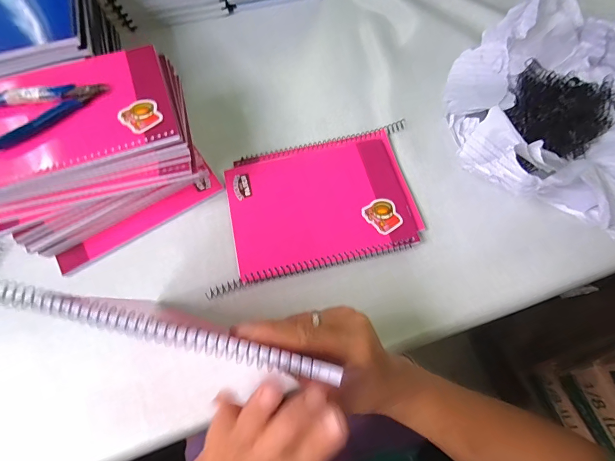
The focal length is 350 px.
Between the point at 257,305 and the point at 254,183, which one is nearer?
the point at 257,305

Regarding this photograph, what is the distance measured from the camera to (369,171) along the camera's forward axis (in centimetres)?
42.5

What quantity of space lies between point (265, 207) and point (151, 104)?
0.157m

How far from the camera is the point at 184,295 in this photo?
0.368 m

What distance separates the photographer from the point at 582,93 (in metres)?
0.455

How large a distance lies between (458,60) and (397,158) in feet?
0.612

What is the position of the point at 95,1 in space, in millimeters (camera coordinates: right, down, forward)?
(-307, -332, 512)

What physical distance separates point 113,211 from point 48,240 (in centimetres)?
7.0

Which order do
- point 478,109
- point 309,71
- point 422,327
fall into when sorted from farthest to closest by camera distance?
1. point 309,71
2. point 478,109
3. point 422,327

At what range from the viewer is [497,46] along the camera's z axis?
0.469 metres

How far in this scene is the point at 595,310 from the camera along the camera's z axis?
103.7 centimetres

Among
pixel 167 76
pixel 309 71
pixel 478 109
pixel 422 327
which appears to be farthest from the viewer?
pixel 309 71

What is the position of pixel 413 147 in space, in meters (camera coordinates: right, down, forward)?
(0.135, -0.105, 0.451)

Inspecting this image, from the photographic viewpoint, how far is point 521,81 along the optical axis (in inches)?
18.70

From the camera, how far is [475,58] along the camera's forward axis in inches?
19.12

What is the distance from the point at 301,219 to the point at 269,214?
3.7cm

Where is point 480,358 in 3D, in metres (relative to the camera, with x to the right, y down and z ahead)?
(0.484, 0.358, 0.986)

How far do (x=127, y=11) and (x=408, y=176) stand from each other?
0.488 metres

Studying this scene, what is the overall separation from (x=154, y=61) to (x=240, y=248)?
225 millimetres

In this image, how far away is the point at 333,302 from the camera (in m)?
0.377

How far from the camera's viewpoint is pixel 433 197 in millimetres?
421

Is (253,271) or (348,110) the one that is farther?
(348,110)

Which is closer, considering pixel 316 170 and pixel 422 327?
pixel 422 327
